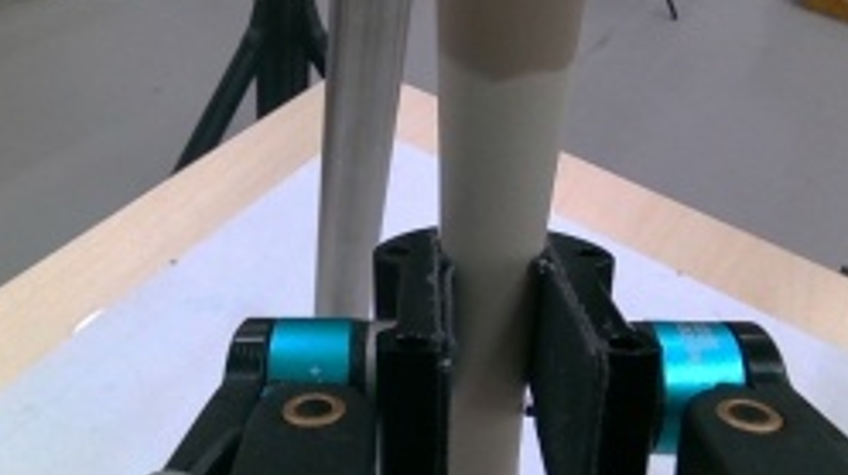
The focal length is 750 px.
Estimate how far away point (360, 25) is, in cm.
16.2
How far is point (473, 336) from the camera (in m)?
0.102
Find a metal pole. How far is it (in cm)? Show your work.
Position in the image: (357, 165)
Edge pixels: (329, 78), (397, 85)
Size in pixels = √((397 − 329)² + (85 − 78)²) = 68 px
Physical size ≈ 1.6 cm
Distance from the camera = focal length × physical size ÷ size in pixels = 750 × 1.6 ÷ 68 = 17.6 cm
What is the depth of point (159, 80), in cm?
169.6
